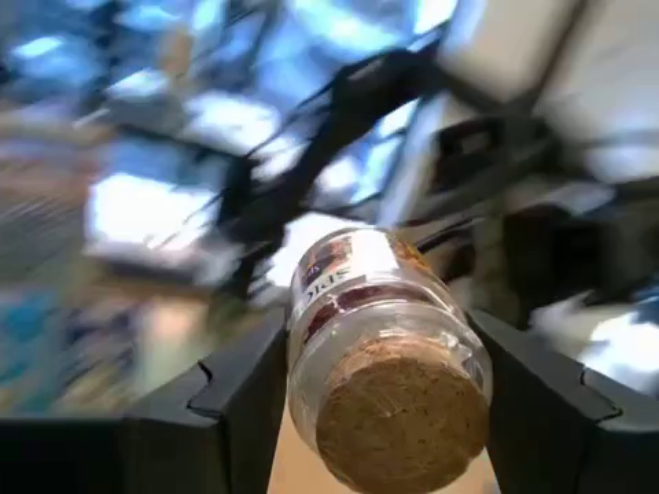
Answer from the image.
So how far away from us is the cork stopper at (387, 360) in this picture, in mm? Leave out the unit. 75
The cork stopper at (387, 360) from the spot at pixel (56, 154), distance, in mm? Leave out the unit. 501
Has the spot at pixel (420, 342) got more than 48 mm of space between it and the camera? yes
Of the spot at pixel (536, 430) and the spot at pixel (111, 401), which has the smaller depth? spot at pixel (536, 430)
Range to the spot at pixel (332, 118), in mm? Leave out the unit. 535
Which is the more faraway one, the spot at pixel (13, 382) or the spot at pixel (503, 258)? spot at pixel (13, 382)
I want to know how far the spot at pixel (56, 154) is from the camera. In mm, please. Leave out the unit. 464
